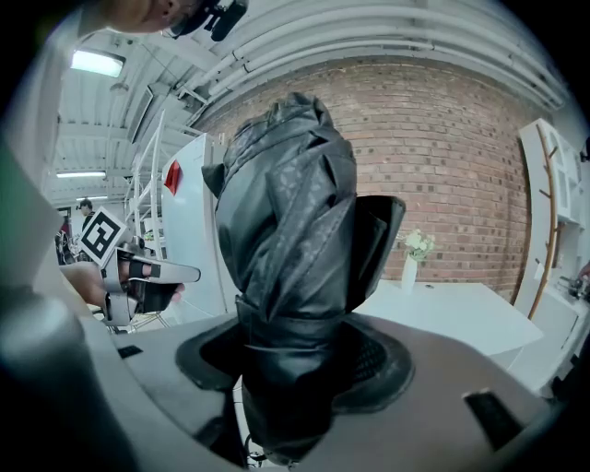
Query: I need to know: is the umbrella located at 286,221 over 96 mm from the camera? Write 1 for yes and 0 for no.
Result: 0
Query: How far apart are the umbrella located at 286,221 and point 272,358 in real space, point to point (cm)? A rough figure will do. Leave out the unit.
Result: 8
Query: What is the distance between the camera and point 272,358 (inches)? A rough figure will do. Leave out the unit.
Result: 3
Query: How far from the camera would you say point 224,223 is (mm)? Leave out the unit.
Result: 81
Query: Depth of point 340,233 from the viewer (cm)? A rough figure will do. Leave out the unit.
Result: 7
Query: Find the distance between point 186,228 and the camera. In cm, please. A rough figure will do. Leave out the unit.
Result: 56
